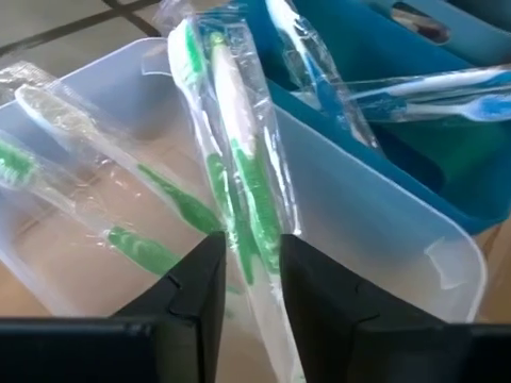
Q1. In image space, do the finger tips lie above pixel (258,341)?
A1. yes

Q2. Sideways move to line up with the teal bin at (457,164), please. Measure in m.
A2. 0.158 m to the right

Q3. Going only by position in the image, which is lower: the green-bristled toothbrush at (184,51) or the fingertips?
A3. the fingertips

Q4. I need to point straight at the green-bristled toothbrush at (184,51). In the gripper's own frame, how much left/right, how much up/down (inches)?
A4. 1.1 in to the left; 2.5 in up

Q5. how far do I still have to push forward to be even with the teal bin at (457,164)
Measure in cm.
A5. 14.0 cm

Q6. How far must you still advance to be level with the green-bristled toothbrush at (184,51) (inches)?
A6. 3.0 in

